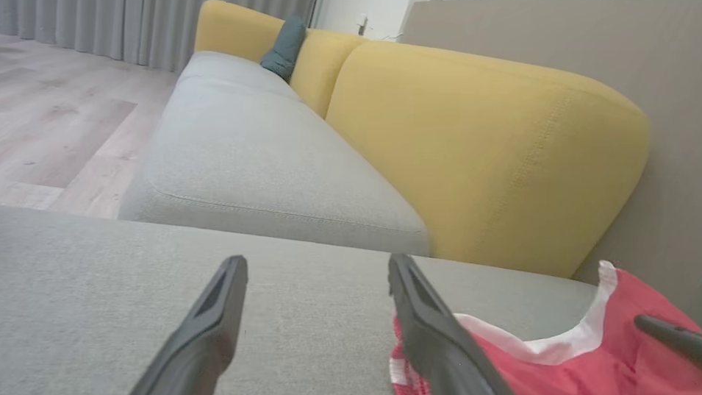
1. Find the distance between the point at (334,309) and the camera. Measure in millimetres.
317mm
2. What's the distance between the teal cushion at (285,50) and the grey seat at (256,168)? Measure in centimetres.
188cm
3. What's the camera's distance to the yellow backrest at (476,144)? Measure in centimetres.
73cm
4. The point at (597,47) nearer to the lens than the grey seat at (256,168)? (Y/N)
N
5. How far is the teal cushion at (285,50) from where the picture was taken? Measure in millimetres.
2294mm
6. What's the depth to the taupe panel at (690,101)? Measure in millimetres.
719mm
